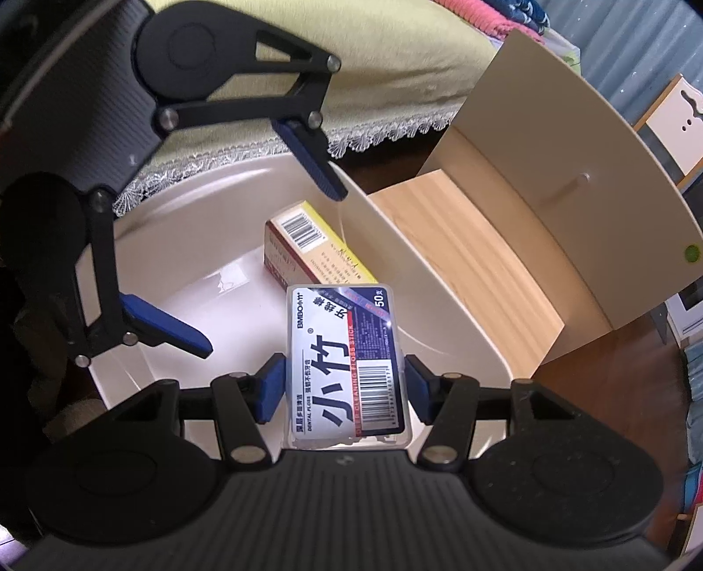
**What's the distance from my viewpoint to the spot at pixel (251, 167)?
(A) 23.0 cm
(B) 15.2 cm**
(A)

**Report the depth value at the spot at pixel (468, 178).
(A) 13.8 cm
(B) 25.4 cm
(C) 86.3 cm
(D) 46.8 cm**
(D)

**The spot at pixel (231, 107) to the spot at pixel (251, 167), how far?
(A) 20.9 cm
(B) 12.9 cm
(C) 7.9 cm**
(B)

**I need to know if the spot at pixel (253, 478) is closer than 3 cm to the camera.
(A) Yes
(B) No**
(B)

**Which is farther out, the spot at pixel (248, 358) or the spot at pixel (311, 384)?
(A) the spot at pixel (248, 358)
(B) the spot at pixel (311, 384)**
(A)

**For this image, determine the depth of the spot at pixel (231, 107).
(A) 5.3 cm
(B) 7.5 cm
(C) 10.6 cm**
(C)

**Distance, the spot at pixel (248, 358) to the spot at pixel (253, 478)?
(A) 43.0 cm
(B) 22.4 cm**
(B)

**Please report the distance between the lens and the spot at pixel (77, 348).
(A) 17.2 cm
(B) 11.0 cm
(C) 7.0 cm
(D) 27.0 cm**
(B)

